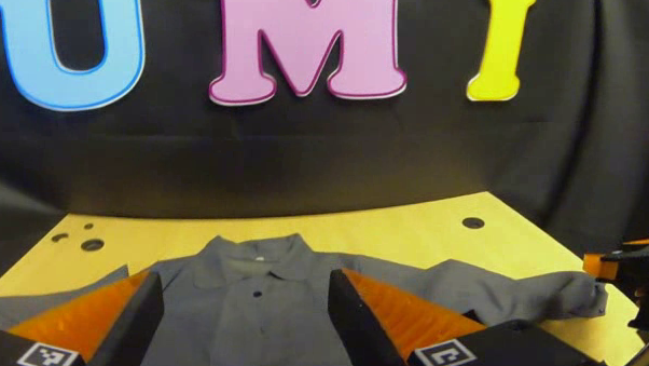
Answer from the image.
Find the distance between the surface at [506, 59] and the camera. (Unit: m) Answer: I'd estimate 0.618 m.
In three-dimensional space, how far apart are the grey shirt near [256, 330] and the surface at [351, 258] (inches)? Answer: Straight line: 9.5 in.
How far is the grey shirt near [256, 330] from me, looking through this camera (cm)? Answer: Maybe 43.5 cm.
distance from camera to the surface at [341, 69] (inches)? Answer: About 22.1 in.
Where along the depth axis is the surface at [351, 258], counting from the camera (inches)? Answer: Estimated at 24.4 in.
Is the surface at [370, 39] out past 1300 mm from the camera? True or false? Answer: false
